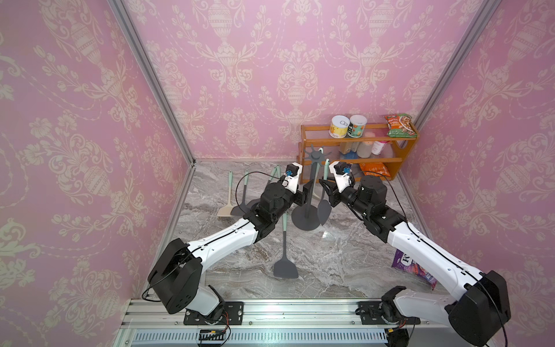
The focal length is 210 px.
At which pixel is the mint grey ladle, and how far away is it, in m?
(324, 209), 0.825 m
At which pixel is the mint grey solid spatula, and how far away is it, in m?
(286, 268), 0.847 m
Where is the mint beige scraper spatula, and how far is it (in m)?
(228, 209), 0.997 m
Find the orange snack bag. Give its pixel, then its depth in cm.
(371, 168), 112.5 cm
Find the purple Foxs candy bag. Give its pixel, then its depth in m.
(399, 262), 0.843 m
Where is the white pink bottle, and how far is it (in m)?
(378, 145), 0.985 m
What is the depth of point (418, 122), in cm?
103.8
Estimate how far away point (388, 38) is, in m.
0.776
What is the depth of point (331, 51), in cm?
82.0
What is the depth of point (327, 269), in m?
0.851
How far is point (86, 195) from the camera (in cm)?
61.4
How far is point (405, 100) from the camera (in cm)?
97.3
